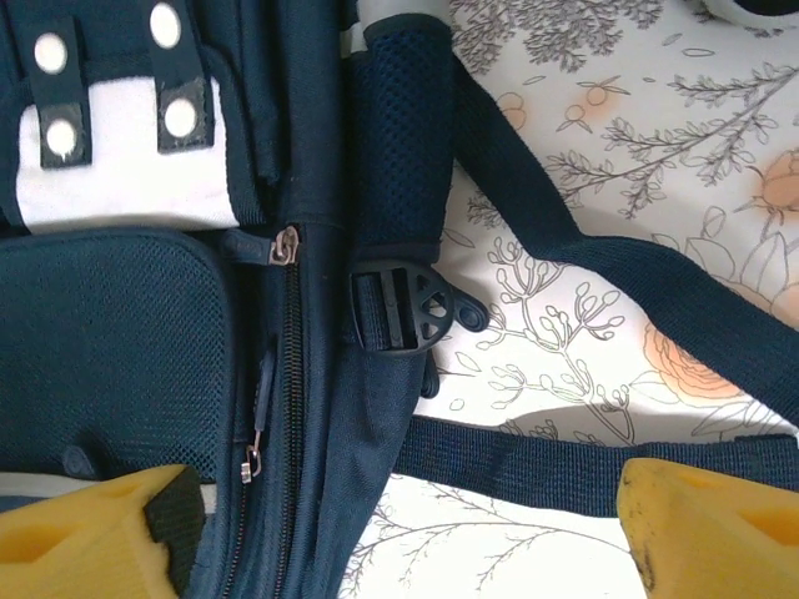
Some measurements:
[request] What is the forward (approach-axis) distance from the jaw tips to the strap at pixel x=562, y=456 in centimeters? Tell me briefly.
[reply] Approximately 6.2 centimetres.
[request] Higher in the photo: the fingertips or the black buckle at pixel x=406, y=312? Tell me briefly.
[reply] The black buckle at pixel x=406, y=312 is higher in the photo.
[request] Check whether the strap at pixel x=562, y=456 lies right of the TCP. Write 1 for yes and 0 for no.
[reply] 1
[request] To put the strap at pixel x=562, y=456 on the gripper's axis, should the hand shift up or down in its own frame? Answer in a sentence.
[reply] It's down in the gripper's frame.
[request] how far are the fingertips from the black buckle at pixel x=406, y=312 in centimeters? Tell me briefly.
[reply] 7.1 centimetres away.
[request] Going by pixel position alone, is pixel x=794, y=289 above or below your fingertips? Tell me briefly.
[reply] Pixel x=794, y=289 appears above the fingertips in the image.
